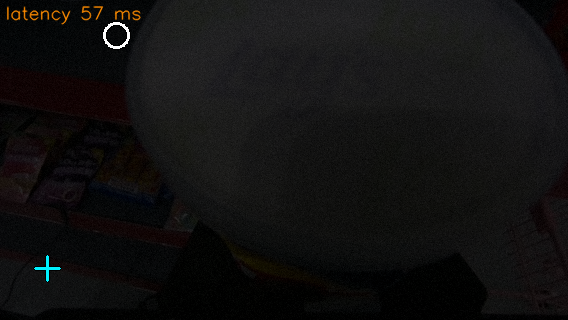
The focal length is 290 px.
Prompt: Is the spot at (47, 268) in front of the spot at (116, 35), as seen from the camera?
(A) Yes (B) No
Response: B

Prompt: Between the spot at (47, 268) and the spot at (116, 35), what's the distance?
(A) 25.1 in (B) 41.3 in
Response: B

